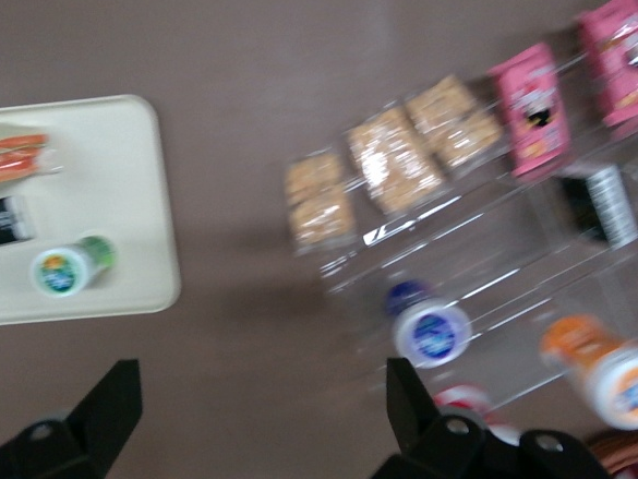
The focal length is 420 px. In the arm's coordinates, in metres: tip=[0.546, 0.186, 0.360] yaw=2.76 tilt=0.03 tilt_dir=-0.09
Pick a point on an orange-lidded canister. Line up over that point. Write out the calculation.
Orange-lidded canister: pixel (600, 364)
Where the gripper would land: (296, 226)
Error right in the image ≈ 0.232 m
Error up in the image ≈ -0.082 m
Image right, in the arm's axes = (cos(yaw), sin(yaw)) = (cos(2.76), sin(2.76)) = (-0.928, 0.372)
Image up, in the arm's axes = (-sin(yaw), cos(yaw)) = (-0.372, -0.928)
Move = error right × image right + error up × image up = 0.232 × (-0.928, 0.372) + (-0.082) × (-0.372, -0.928) = (-0.185, 0.162) m
New position = tip + move = (0.546, 0.186) + (-0.185, 0.162) = (0.361, 0.348) m
Distance to move = √((-0.185)² + 0.162²) = 0.246 m
Lined up before moving (within 0.02 m)? 0.246 ≥ 0.02, so no
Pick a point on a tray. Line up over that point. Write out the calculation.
Tray: pixel (147, 174)
Where the gripper would land: (296, 226)
Error right in the image ≈ -0.181 m
Error up in the image ≈ 0.060 m
Image right, in the arm's axes = (cos(yaw), sin(yaw)) = (cos(2.76), sin(2.76)) = (-0.928, 0.372)
Image up, in the arm's axes = (-sin(yaw), cos(yaw)) = (-0.372, -0.928)
Move = error right × image right + error up × image up = -0.181 × (-0.928, 0.372) + 0.060 × (-0.372, -0.928) = (0.146, -0.123) m
New position = tip + move = (0.546, 0.186) + (0.146, -0.123) = (0.692, 0.063) m
Distance to move = √(0.146² + (-0.123)²) = 0.191 m
Lined up before moving (within 0.02 m)? 0.191 ≥ 0.02, so no
